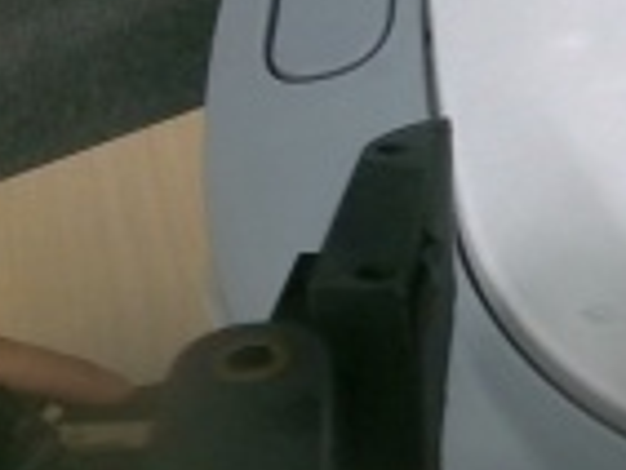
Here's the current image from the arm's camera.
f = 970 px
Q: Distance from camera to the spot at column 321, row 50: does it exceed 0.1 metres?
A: yes
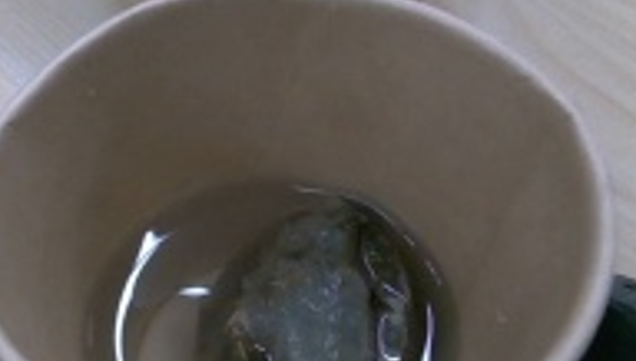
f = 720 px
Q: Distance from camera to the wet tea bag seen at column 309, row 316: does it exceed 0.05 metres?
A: yes
